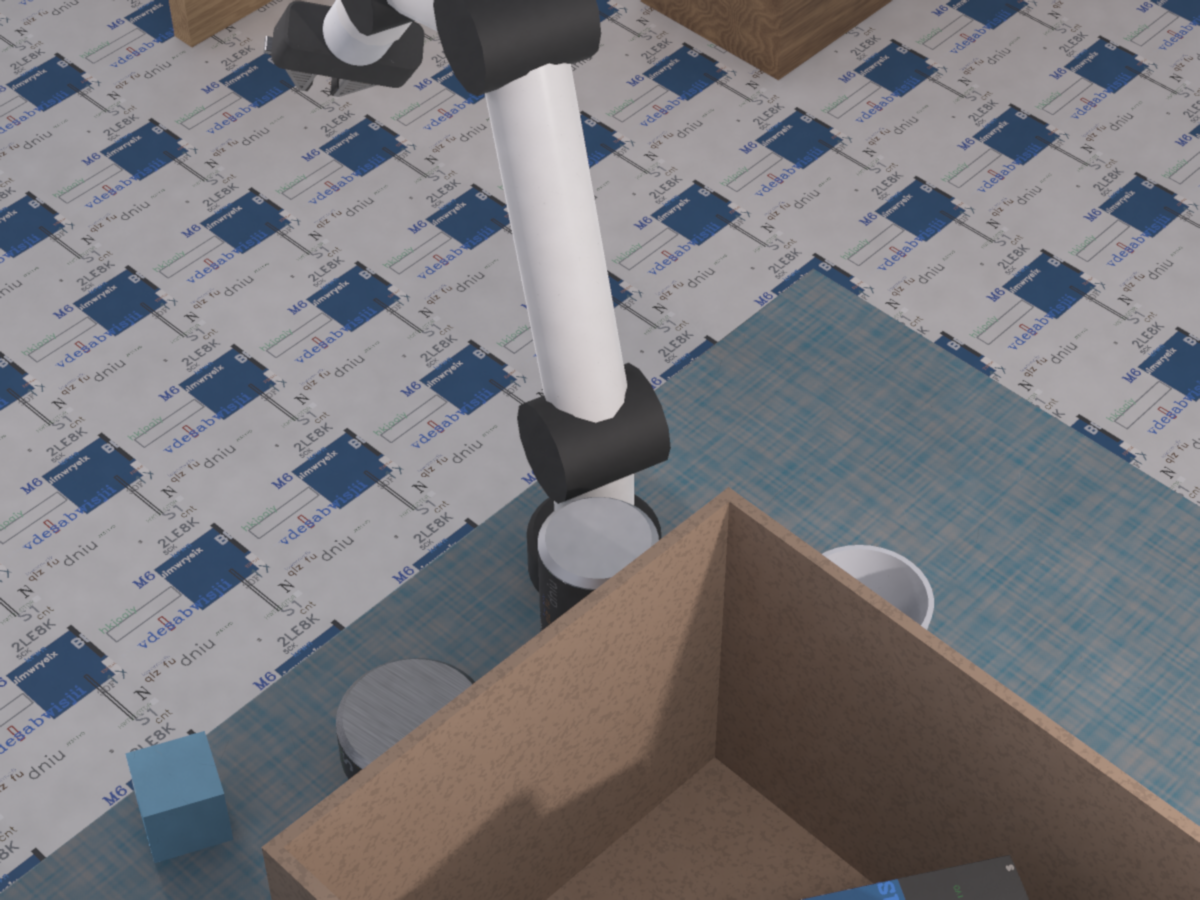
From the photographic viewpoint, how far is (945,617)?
1.425 meters

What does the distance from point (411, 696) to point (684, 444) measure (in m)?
0.276

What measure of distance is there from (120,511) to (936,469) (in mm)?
1051

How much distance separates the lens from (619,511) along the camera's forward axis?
131.9 centimetres

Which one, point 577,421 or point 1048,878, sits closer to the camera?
point 1048,878

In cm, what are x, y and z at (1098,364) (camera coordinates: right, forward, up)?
(50.6, 244.5, 8.7)

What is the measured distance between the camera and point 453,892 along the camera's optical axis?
3.950ft

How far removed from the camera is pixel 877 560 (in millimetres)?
1338

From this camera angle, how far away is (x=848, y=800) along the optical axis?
1268 mm

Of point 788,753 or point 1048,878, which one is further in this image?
point 788,753

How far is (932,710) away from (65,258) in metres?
1.607

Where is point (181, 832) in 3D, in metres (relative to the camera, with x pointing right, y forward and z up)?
(-0.226, 1.299, -0.206)

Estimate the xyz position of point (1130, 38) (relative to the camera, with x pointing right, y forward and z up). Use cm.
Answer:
(61.8, 280.7, 47.9)

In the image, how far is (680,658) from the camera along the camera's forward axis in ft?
4.102

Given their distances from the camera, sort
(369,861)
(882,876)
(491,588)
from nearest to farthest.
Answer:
1. (369,861)
2. (882,876)
3. (491,588)

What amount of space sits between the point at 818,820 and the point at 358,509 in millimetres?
1079

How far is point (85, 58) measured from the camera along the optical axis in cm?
278.5

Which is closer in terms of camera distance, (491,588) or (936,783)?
(936,783)

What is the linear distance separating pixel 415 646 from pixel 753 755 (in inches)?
8.64

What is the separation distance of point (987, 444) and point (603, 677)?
420mm

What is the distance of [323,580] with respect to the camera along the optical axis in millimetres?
2254

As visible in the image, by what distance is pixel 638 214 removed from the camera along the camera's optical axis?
260.1 centimetres

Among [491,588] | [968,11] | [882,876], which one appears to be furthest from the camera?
[968,11]
